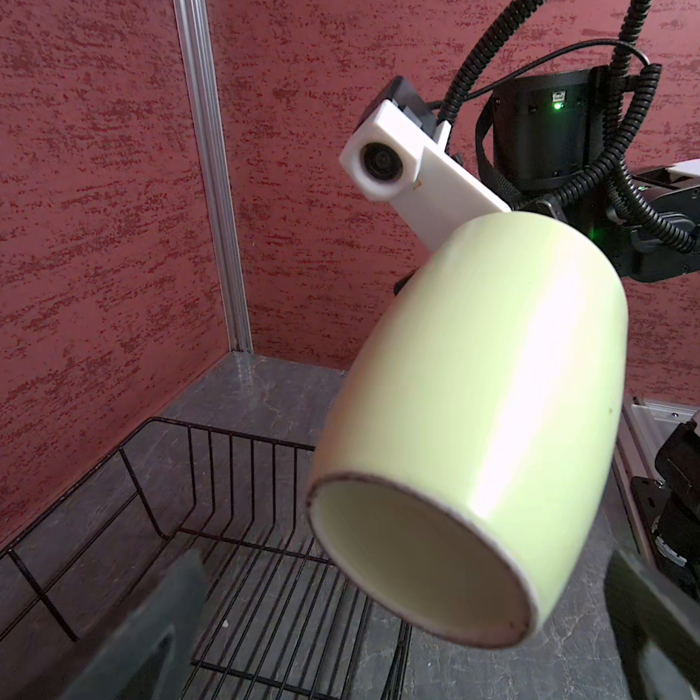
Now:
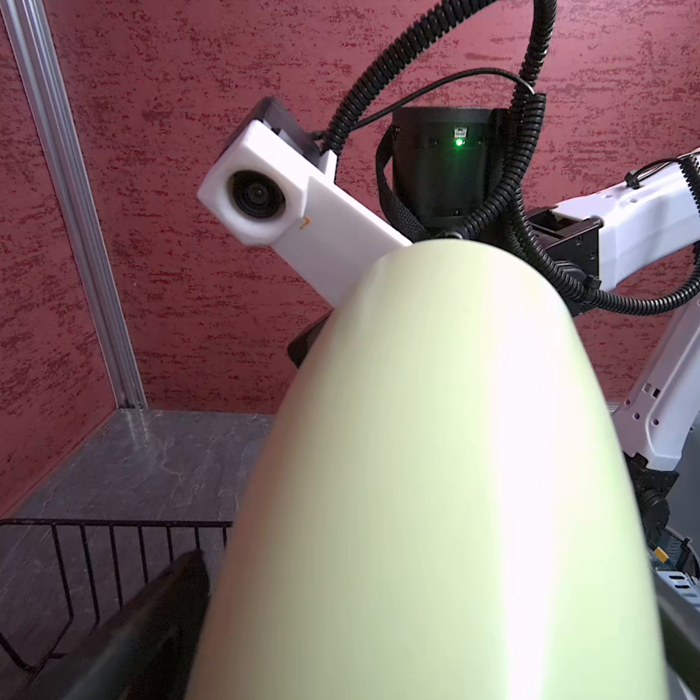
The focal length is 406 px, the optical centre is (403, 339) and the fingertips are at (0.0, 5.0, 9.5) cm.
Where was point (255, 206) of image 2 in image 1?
[380, 171]
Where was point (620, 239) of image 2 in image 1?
out of view
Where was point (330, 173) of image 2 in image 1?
[442, 143]
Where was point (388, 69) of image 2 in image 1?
[496, 41]
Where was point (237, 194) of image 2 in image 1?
[366, 160]
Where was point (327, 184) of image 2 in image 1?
[438, 153]
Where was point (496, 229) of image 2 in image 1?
[596, 191]
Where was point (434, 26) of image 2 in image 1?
out of view
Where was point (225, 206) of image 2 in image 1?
[357, 170]
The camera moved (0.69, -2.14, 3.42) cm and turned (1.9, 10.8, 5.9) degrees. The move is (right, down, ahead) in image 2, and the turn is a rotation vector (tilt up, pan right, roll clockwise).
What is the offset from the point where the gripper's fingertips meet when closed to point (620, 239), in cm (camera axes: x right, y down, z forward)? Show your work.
Same point in image 1: out of view, so can't triangulate
Depth ≈ 27.7 cm
Right of the camera ≈ 14.9 cm
Down from the camera ≈ -6.4 cm
From the fingertips = (right, down, depth) - fingertips = (14.9, -6.4, 27.7) - (0.0, 5.0, 9.5) = (14.9, -11.4, 18.2) cm
If I closed now, would that point be between the fingertips? no
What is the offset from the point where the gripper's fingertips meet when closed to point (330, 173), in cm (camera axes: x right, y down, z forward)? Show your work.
Same point in image 1: (442, 143)
Lens distortion: small, but non-square pixels can throw off triangulation
Depth ≈ 16.9 cm
Right of the camera ≈ -3.1 cm
Down from the camera ≈ -6.5 cm
From the fingertips = (right, down, depth) - fingertips = (-3.1, -6.5, 16.9) - (0.0, 5.0, 9.5) = (-3.1, -11.5, 7.4) cm
If I closed now, would that point be between the fingertips? no
